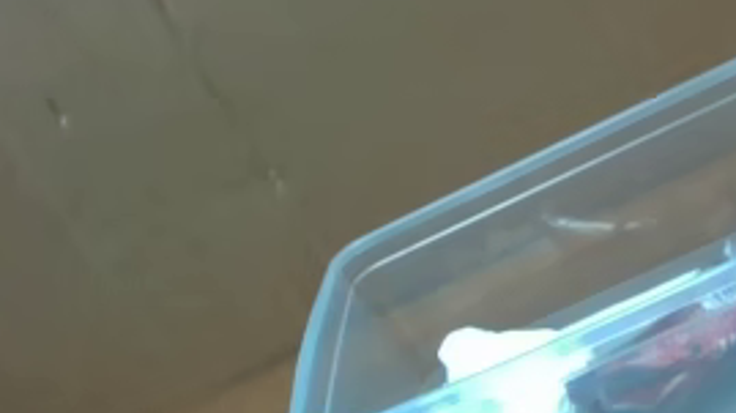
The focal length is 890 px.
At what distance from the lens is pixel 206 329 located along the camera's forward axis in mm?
676

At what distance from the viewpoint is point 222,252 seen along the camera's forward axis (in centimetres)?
65.2

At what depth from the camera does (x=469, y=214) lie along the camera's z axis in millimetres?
470

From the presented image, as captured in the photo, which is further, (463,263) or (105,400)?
(105,400)

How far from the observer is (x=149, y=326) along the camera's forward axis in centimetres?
67.8

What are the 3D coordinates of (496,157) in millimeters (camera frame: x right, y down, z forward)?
(91, -34, 613)

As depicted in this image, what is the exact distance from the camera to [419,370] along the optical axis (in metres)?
0.487

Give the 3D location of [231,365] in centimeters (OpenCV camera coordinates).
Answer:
(-10.1, 12.1, 68.6)

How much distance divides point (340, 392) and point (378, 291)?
0.323ft

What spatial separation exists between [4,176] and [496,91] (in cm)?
34.1

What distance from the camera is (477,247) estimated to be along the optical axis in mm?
477

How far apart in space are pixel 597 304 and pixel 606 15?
0.204m

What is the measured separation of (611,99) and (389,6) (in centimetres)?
16.1

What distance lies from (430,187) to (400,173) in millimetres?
23

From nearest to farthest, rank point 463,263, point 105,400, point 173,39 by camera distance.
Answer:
point 463,263
point 173,39
point 105,400

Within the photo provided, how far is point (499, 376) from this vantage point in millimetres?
297

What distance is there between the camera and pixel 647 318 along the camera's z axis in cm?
28.5

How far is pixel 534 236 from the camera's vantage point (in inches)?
18.65

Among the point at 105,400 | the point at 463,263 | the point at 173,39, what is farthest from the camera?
the point at 105,400

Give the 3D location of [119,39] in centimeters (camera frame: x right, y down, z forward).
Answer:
(-15.8, -10.7, 60.0)
